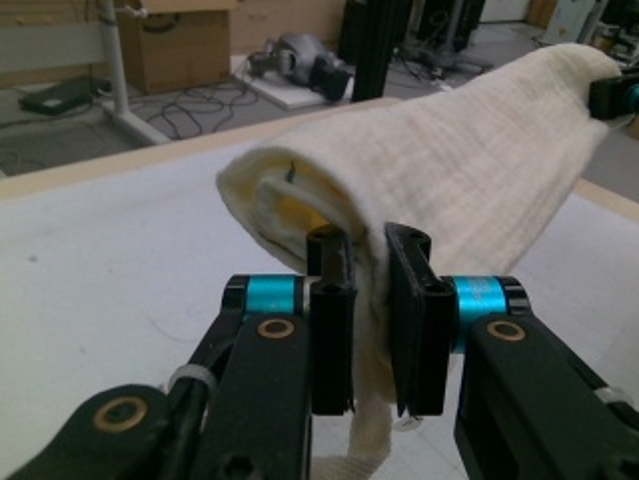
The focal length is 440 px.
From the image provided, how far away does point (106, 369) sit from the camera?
25.4 cm

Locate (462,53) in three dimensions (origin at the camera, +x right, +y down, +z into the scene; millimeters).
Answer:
(1166, -1525, 3517)

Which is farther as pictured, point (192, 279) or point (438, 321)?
point (192, 279)

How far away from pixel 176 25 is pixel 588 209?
7.297ft

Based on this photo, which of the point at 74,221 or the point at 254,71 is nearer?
the point at 74,221

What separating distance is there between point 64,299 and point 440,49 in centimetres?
365.1

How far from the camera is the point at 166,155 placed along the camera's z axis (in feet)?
1.56

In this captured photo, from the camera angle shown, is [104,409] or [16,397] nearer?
[104,409]

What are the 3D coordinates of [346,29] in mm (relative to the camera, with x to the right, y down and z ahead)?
(189, -1473, 3021)

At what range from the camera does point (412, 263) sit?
0.09 m

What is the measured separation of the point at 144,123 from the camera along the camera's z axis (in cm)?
185.7

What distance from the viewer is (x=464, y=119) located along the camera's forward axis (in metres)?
0.19

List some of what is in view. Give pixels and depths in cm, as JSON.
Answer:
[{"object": "cloth", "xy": [458, 181], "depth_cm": 16.6}]

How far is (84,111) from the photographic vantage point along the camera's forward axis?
202.8 cm

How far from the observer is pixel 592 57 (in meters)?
0.27

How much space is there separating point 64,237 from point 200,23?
2.25m

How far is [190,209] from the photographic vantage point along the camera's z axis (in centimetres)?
39.3

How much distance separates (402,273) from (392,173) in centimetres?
7.1
